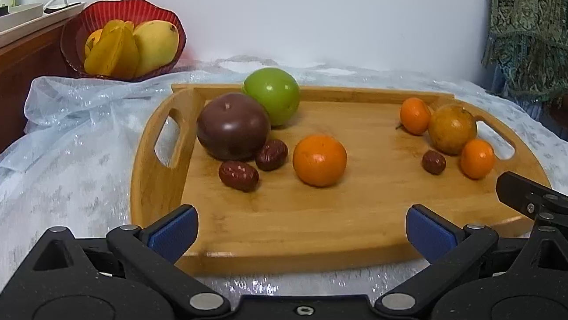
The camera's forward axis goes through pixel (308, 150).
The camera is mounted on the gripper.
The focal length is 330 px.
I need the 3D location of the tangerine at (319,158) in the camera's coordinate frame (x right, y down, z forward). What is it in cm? (1.1, 2.4, 24.5)
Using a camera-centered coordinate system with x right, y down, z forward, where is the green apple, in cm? (-3.0, -3.8, 31.2)
